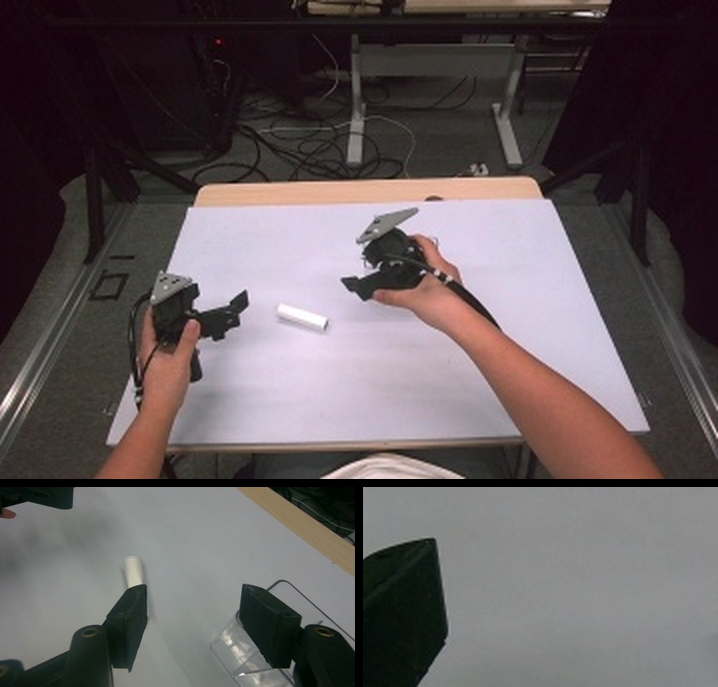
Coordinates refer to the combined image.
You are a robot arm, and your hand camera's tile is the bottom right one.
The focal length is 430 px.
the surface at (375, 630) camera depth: 7.5 cm
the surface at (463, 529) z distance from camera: 24.2 cm
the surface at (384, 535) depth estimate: 23.7 cm
